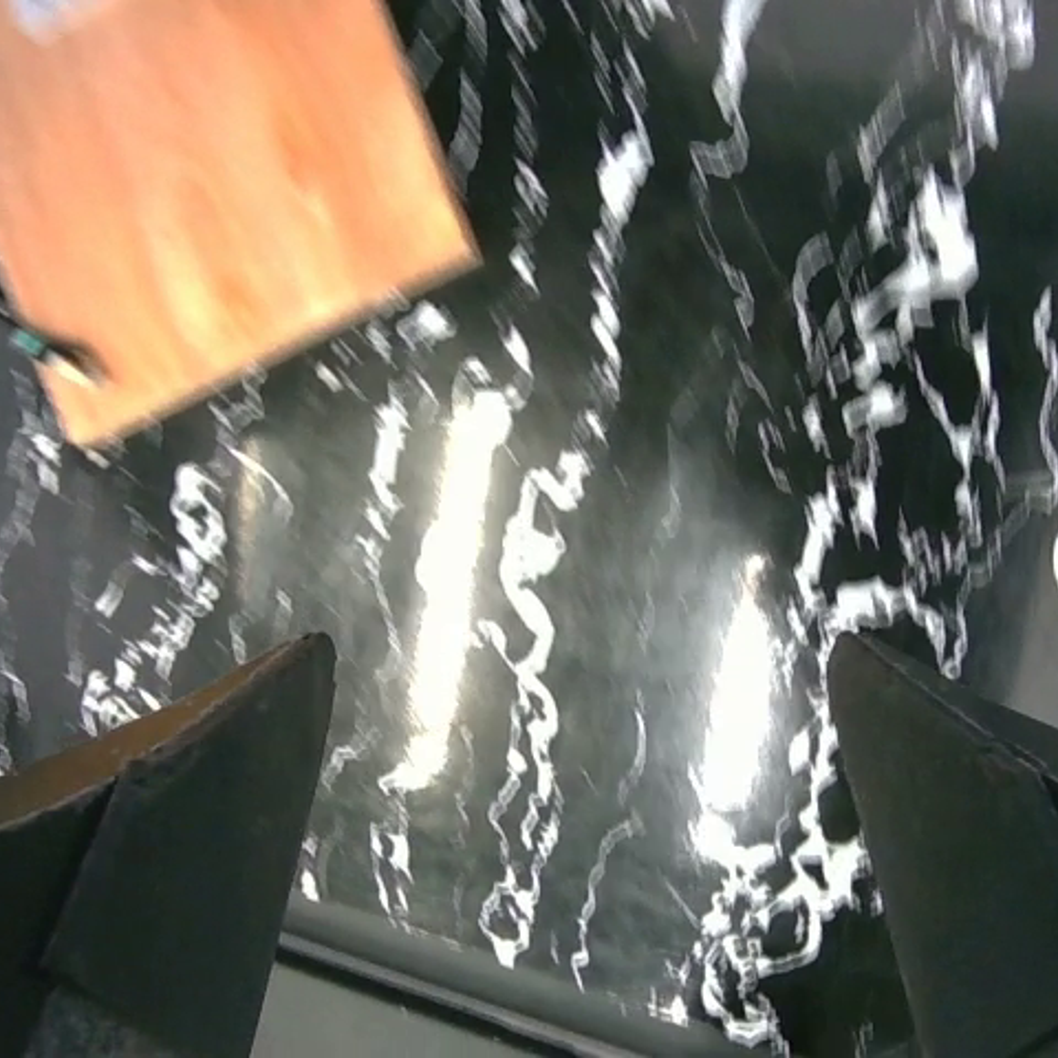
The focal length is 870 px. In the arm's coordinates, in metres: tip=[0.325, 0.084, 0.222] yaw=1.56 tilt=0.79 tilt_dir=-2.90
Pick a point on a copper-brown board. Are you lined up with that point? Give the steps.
Copper-brown board: pixel (208, 177)
Where the gripper would land if lowered straight down: (714, 528)
Offset right in the image ~ -0.219 m
Offset up in the image ~ 0.151 m
Image right, in the arm's axes = (cos(yaw), sin(yaw)) = (cos(1.56), sin(1.56)) = (0.011, 1.000)
Image up, in the arm's axes = (-sin(yaw), cos(yaw)) = (-1.000, 0.011)
Move = offset right * image right + offset up * image up = -0.219 * (0.011, 1.000) + 0.151 * (-1.000, 0.011) = (-0.153, -0.217) m
Goal = tip + move = (0.325, 0.084) + (-0.153, -0.217) = (0.172, -0.133) m
Distance to move = sqrt((-0.153)**2 + (-0.217)**2) = 0.266 m
Lined up (within 0.02 m)? 0.266 >= 0.02, so no
